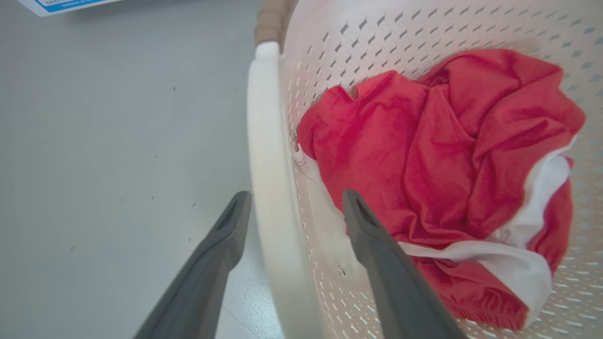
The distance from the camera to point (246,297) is 0.238 meters.
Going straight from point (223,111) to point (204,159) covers 0.057 meters.
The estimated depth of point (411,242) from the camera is 0.179 meters.
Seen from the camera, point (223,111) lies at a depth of 0.259 meters.
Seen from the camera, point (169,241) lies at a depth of 0.241 meters.
